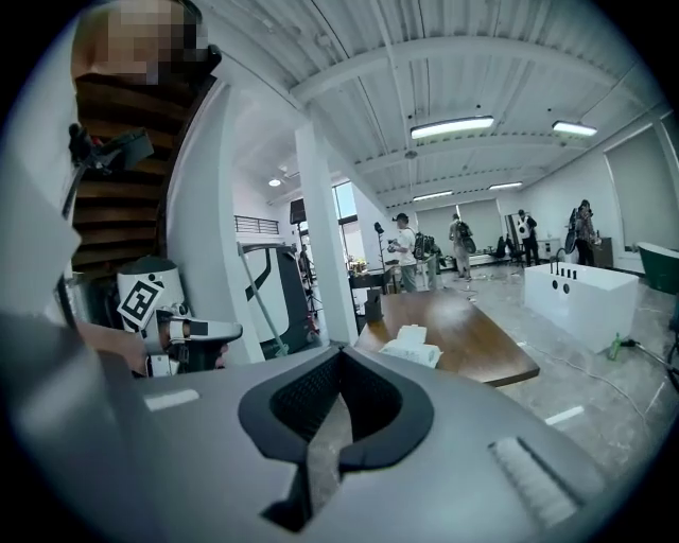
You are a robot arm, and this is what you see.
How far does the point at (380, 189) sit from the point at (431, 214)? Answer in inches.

roughly 68.5 inches

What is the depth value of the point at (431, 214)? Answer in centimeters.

roughly 435.3 centimeters

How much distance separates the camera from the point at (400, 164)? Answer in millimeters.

roughly 2927 millimeters

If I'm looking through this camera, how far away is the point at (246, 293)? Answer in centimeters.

roughly 112.1 centimeters

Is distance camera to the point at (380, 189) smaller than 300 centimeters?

no

